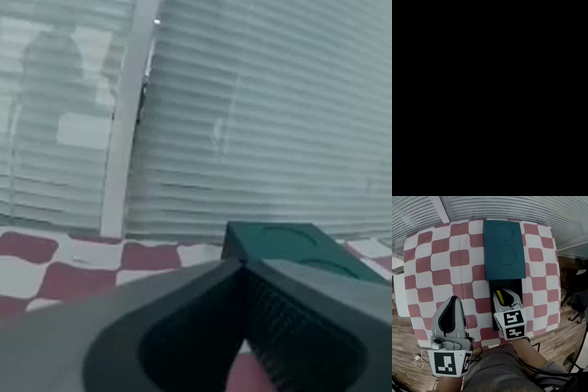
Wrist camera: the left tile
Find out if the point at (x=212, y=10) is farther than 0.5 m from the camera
No.
